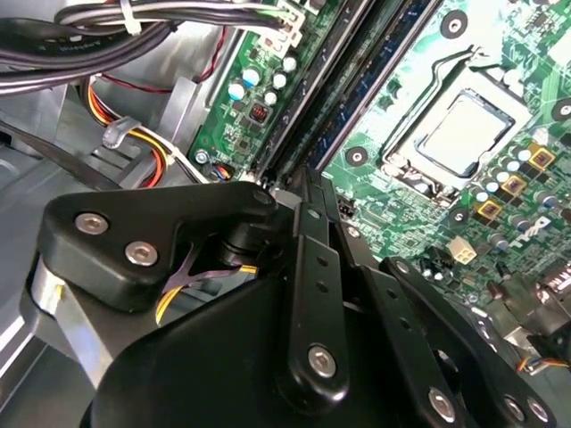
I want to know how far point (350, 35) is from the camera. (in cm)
about 15.4 centimeters
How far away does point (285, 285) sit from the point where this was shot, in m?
about 0.088 meters
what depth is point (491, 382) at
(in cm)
about 8.4 centimeters
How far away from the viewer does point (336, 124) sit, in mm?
about 176 millimeters
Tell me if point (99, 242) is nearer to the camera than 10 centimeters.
yes
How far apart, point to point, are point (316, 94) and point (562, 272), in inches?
about 7.8 inches
